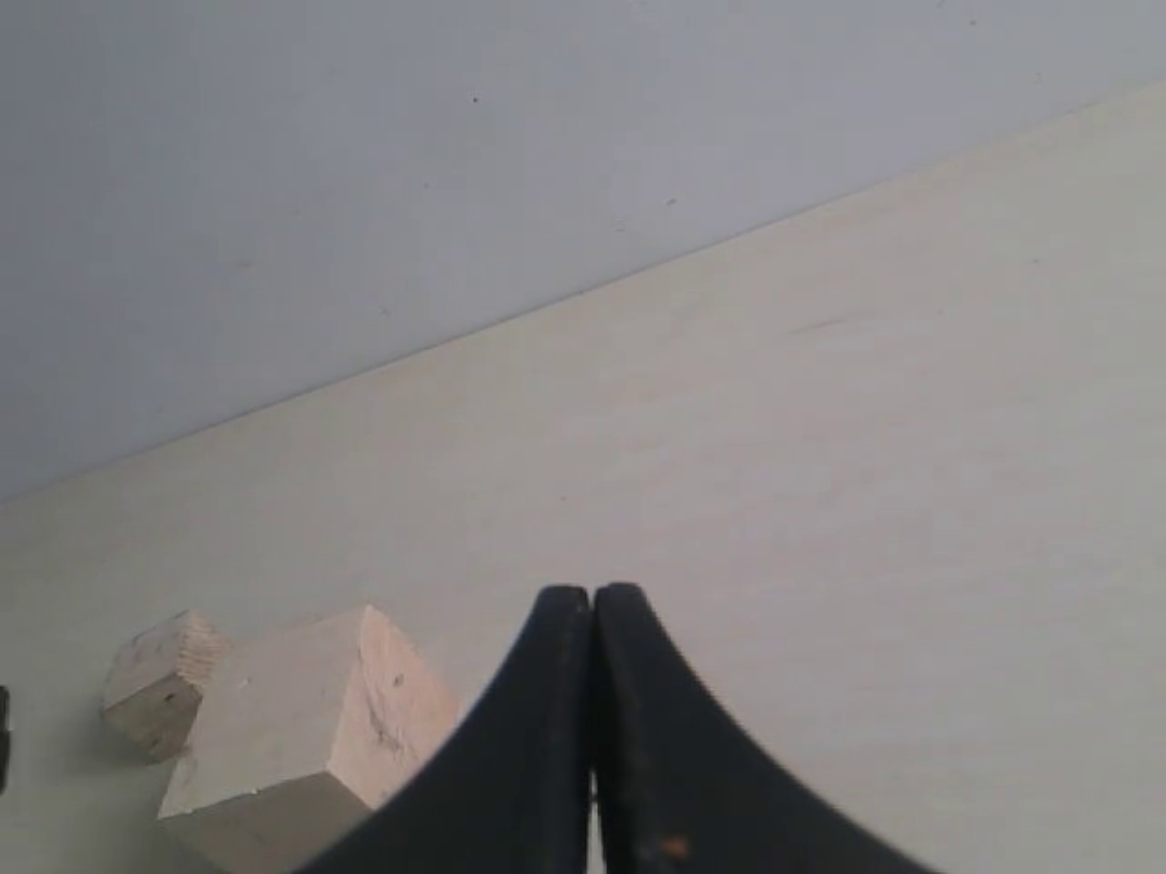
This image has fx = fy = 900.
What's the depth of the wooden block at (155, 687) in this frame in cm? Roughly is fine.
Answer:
47
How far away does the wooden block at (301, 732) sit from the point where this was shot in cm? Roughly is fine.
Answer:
35
